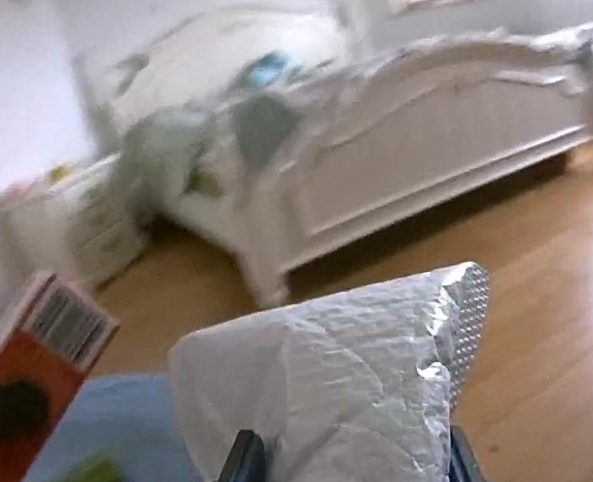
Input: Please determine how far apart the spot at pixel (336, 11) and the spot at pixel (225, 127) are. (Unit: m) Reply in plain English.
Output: Straight-line distance, the spot at pixel (336, 11) to the spot at pixel (225, 127): 2.75 metres.
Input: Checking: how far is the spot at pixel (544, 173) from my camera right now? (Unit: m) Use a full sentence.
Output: The photo places the spot at pixel (544, 173) at a depth of 2.33 metres.
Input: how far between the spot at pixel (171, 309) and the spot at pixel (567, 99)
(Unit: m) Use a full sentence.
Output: A string stretched from the spot at pixel (171, 309) to the spot at pixel (567, 99) would measure 1.95 metres.
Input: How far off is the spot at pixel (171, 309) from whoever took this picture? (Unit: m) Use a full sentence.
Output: From the viewpoint of this photo, the spot at pixel (171, 309) is 2.05 metres away.
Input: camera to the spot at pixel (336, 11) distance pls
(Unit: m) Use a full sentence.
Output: The spot at pixel (336, 11) is at a depth of 3.77 metres.
